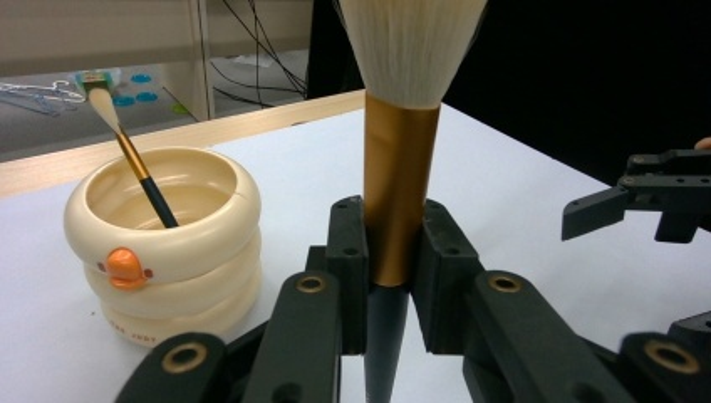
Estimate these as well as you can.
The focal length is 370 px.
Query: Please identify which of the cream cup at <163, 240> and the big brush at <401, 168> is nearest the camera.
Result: big brush
